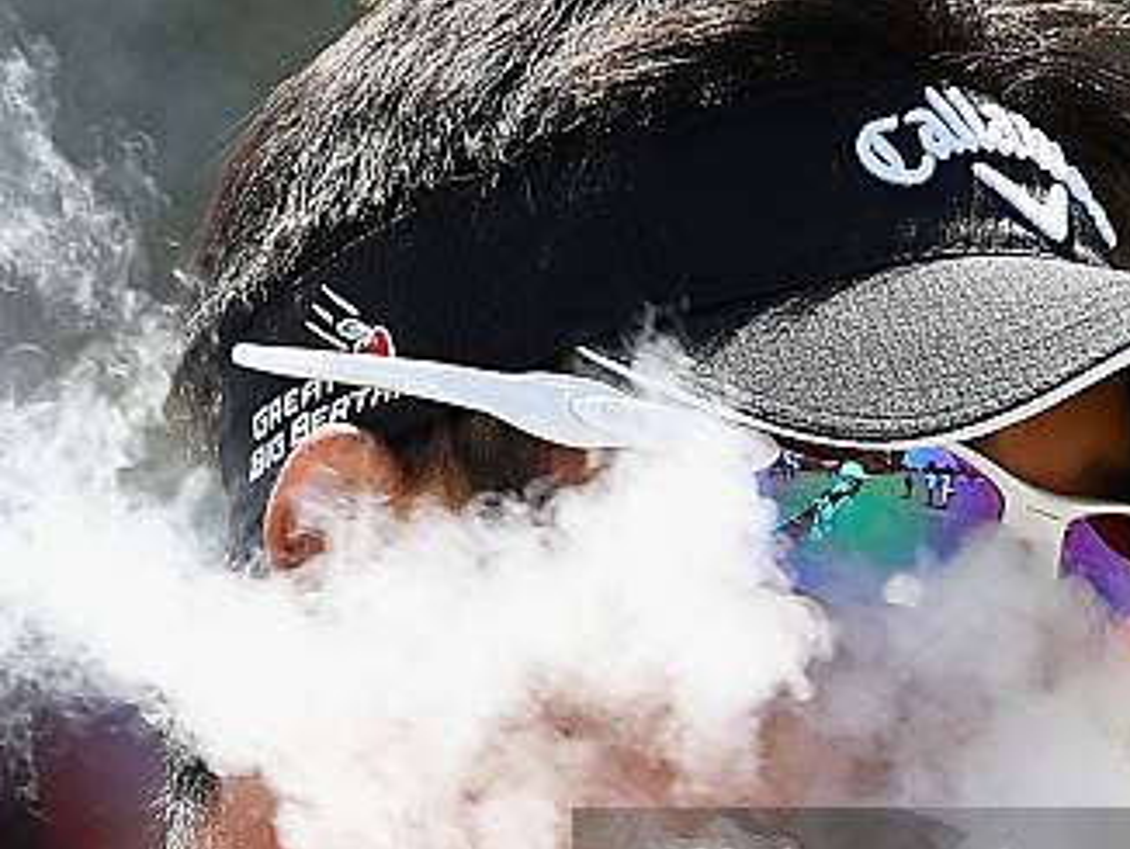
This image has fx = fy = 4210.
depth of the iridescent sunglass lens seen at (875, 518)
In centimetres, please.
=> 70.3 centimetres
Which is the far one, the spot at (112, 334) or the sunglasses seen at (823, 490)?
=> the spot at (112, 334)
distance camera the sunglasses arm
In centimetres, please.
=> 68.9 centimetres
